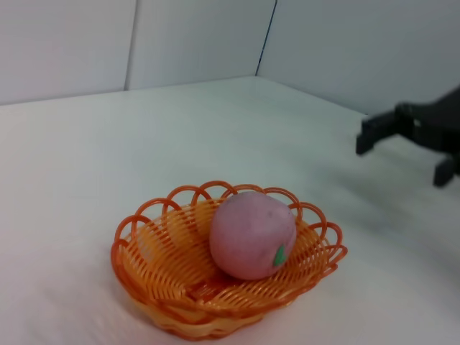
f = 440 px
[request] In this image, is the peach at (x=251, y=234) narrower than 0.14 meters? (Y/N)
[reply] Y
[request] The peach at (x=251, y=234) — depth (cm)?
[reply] 27.7
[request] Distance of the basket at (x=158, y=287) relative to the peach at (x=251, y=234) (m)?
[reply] 0.067
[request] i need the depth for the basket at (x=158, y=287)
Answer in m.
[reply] 0.273
